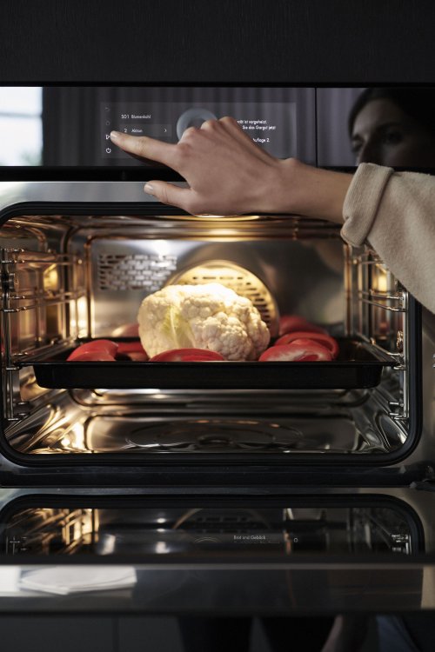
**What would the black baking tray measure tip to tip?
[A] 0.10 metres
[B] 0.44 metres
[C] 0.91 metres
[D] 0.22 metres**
[B] 0.44 metres

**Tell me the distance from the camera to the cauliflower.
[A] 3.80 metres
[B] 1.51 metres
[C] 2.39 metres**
[B] 1.51 metres

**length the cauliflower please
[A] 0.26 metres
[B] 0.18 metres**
[B] 0.18 metres

